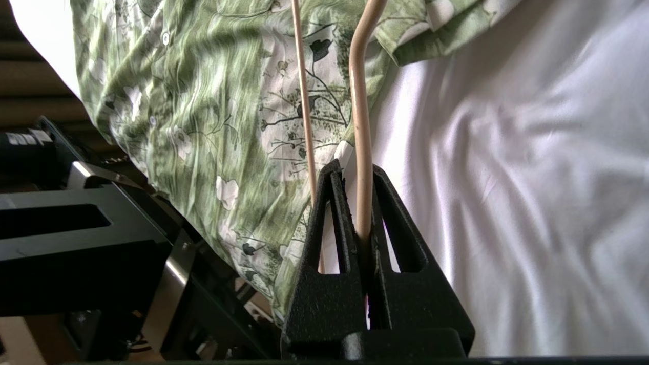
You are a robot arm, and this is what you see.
I'm trying to figure out if the spot at pixel (626,55) or the spot at pixel (238,325) is closer to the camera. Which?

The spot at pixel (626,55).

I'm trying to figure out if the spot at pixel (584,29) or the spot at pixel (293,191) is closer to the camera. Which?

The spot at pixel (584,29).

I'm trying to figure out if the spot at pixel (98,94) or the spot at pixel (233,85) is closer to the camera. Which?

The spot at pixel (233,85).

Estimate the true distance between the spot at pixel (233,85) and the spot at pixel (301,118). Answer in m. Round it.

0.09 metres.

distance from the spot at pixel (584,29) to the spot at pixel (293,191)? Answer in m. Round it.

0.22 metres.

Find the distance between the spot at pixel (301,118) and the camera. Answer in m. Round it.

0.27 metres.

Straight-line distance, the spot at pixel (626,55) to the spot at pixel (238,325)? Answer in m. Round it.

0.44 metres.

